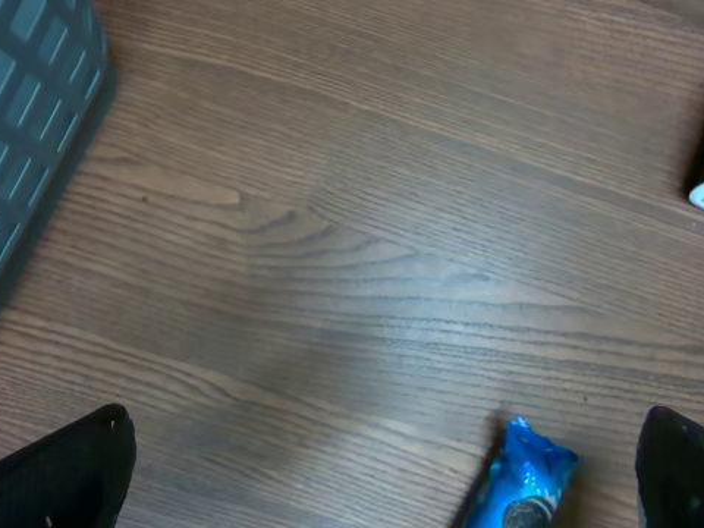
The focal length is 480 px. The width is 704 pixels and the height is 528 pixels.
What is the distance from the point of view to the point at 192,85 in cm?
35.2

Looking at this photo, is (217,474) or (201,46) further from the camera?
(201,46)

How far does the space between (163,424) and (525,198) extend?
303 mm

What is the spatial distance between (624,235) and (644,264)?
0.027 metres

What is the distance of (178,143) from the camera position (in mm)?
347

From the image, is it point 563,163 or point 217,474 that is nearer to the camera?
point 217,474

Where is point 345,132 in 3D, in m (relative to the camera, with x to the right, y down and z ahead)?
(-0.004, -0.097, 0.352)

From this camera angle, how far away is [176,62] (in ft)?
1.158

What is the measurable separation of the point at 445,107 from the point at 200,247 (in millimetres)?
207

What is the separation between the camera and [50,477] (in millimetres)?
74

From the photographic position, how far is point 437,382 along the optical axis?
33.5cm

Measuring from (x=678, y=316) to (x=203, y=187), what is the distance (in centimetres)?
36.6

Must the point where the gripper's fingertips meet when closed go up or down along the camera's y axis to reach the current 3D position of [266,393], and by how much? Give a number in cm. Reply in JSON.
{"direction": "down", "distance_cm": 5.5}

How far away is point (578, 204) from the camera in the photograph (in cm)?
35.3

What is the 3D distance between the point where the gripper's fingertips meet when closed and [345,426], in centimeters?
24.8

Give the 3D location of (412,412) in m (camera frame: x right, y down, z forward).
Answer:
(0.043, 0.104, 0.333)

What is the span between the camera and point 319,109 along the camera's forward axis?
35.3cm

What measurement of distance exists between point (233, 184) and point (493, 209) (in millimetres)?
190

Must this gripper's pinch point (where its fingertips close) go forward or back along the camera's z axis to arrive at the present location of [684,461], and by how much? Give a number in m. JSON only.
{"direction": "back", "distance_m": 0.022}

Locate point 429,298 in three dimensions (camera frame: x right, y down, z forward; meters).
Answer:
(0.056, 0.025, 0.341)

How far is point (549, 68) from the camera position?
364 mm

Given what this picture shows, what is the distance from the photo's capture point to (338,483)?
326mm

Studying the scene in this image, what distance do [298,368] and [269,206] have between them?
11.7 centimetres

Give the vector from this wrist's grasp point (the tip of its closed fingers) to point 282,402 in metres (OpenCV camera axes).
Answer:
(-0.052, 0.061, 0.235)
